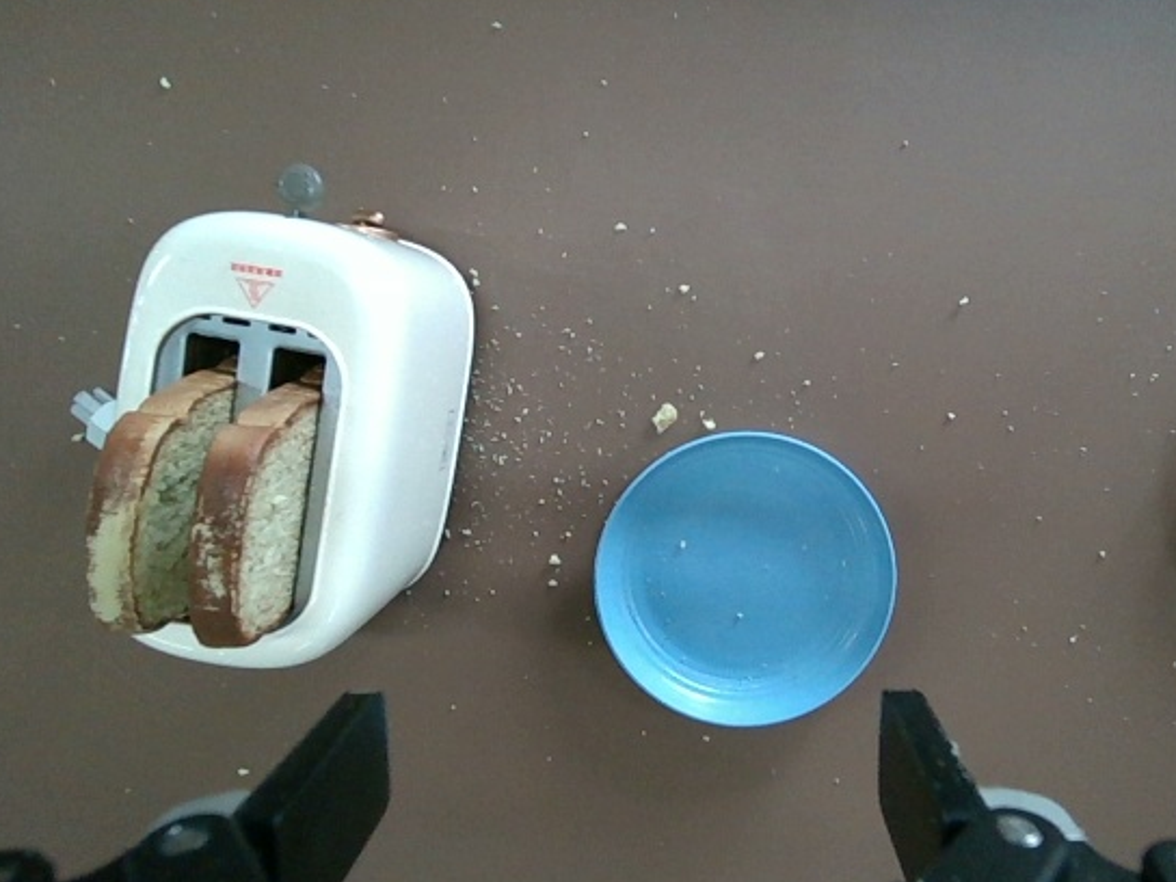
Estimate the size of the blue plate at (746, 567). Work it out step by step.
Real span ≈ 19.6 cm
Edges: (595, 579), (896, 579)
Span in pixels = 896 − 595 = 301 px
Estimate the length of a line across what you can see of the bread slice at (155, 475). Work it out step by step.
Real span ≈ 10.5 cm
Edges: (120, 628), (177, 382)
Span in pixels = √((177 − 120)² + (628 − 382)²) = 253 px
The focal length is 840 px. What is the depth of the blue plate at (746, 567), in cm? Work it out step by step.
Depth = focal length × real span / span in pixels = 840 × 19.6 / 301 = 54.7 cm
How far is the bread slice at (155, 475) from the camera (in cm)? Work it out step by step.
Depth = focal length × real span / span in pixels = 840 × 10.5 / 253 = 34.9 cm
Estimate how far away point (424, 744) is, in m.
0.574
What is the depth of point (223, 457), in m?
0.330
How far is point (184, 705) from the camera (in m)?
0.567
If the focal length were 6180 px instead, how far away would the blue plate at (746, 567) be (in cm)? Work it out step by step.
Depth = focal length × real span / span in pixels = 6180 × 19.6 / 301 = 402.4 cm
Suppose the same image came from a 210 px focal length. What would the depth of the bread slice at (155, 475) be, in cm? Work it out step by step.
Depth = focal length × real span / span in pixels = 210 × 10.5 / 253 = 8.7 cm
